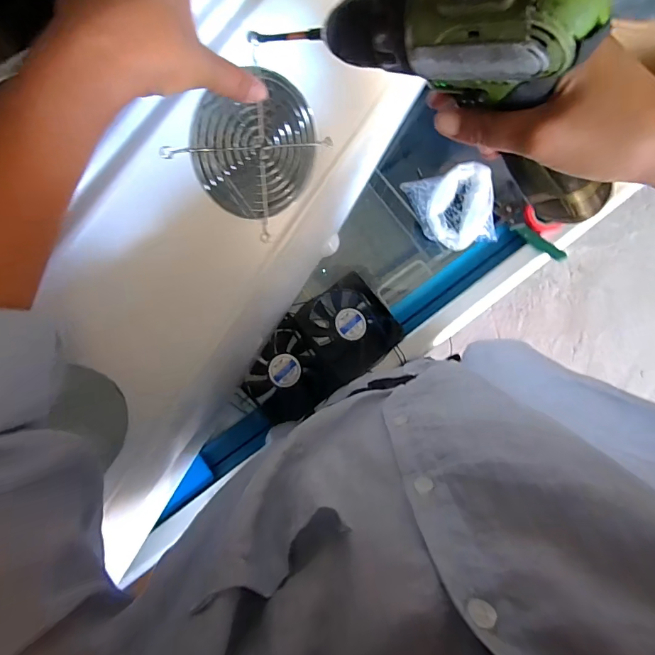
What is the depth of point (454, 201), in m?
0.620
